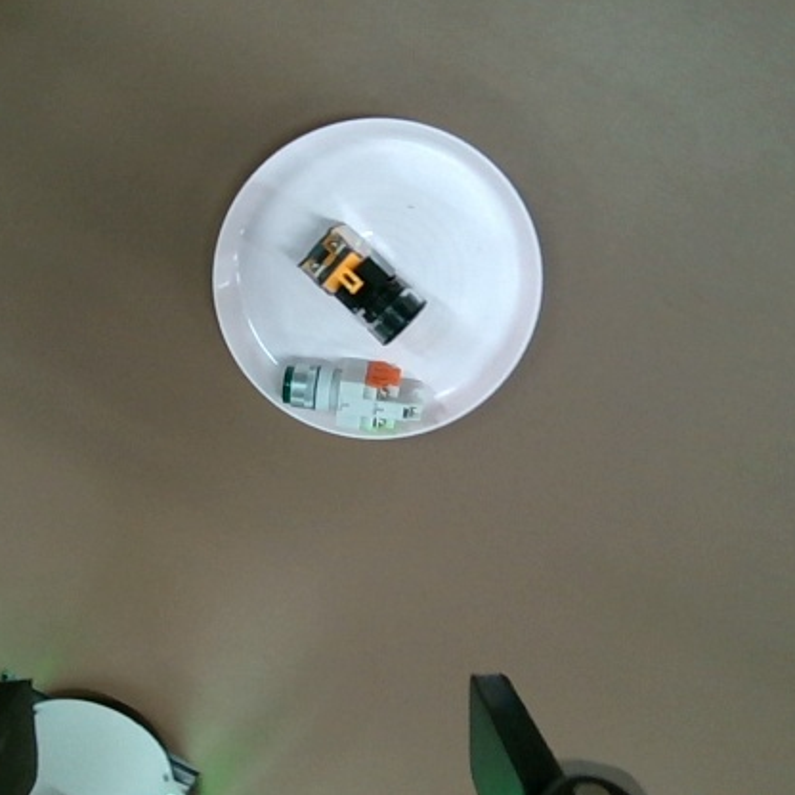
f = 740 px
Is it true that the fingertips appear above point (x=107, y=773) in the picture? yes
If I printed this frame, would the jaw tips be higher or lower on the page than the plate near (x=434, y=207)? lower
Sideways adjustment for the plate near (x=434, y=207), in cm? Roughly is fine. right 9
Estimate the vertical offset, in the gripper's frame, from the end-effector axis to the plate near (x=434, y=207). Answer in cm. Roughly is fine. up 15
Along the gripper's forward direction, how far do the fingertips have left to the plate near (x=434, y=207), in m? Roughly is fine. 0.26
